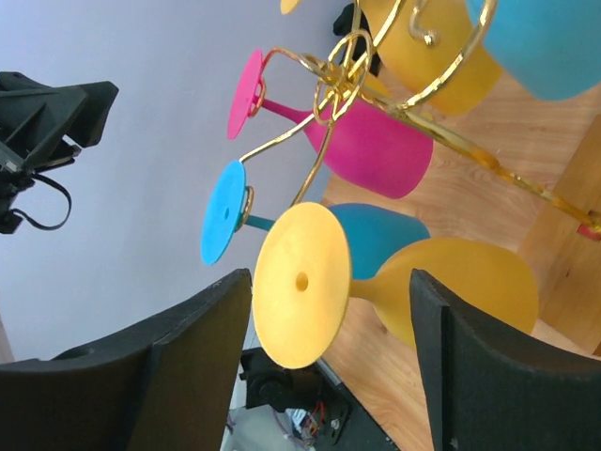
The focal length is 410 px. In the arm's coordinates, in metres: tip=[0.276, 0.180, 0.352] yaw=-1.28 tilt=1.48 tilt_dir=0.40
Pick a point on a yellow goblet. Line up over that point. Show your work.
Yellow goblet: pixel (306, 287)
Going straight down, the gripper lands at: (354, 284)
Gap right in the image ≈ -0.034 m
Gap up in the image ≈ 0.010 m
Image right, in the arm's axes = (cos(yaw), sin(yaw)) = (cos(-1.28), sin(-1.28)) = (0.287, -0.958)
Image up, in the arm's axes = (-sin(yaw), cos(yaw)) = (0.958, 0.287)
Move = gap right × image right + gap up × image up = -0.034 × (0.287, -0.958) + 0.010 × (0.958, 0.287) = (0.000, 0.035) m
Target = tip + move = (0.276, 0.180) + (0.000, 0.035) = (0.276, 0.215) m
Length of the move = √(0.000² + 0.035²) = 0.035 m
Lined up before moving (within 0.02 m)? 0.035 ≥ 0.02, so no
